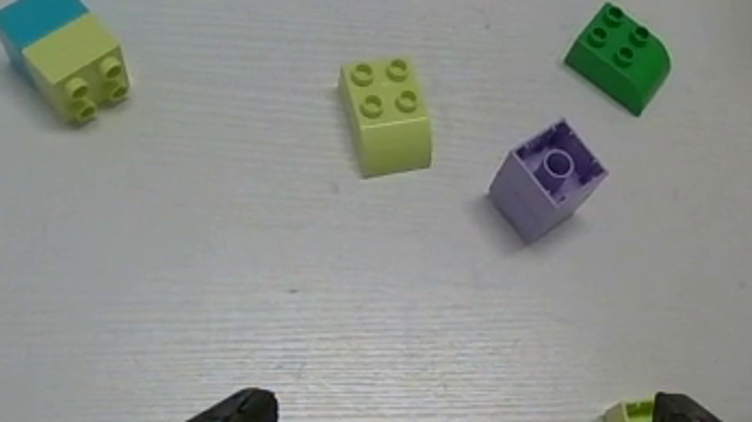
1. If the blue-and-yellow-green brick at (57,42) were moved slightly leftward in the frame, would it get farther from the purple lego at (547,176) in the image? Answer in JSON.
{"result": "yes"}
2. Which side of the purple lego at (547,176), right or left as the camera sees it, would you poke so that it slides farther from the blue-and-yellow-green brick at (57,42)? Answer in JSON.
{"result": "left"}
3. Which of the blue-and-yellow-green brick at (57,42) or the purple lego at (547,176) sits with a smaller gap to the image's upper border? Answer in JSON.
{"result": "the blue-and-yellow-green brick"}
